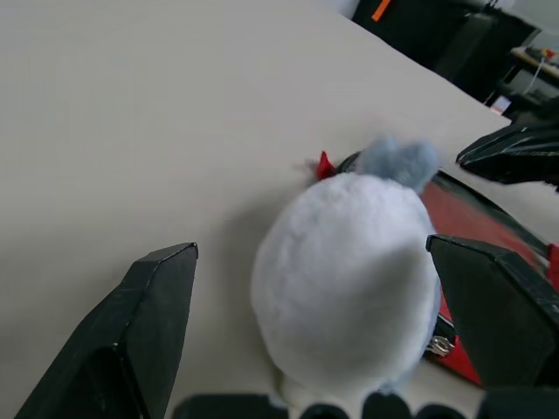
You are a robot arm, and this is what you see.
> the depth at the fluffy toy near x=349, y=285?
9.8cm.
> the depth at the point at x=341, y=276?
9.9cm.
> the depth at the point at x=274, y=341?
11.0cm.
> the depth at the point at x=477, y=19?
92.6cm.
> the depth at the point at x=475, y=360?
8.0cm.
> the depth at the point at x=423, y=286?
10.2cm.
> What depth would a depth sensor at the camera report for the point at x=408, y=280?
10.1cm.
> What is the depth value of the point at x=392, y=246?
10.2cm.
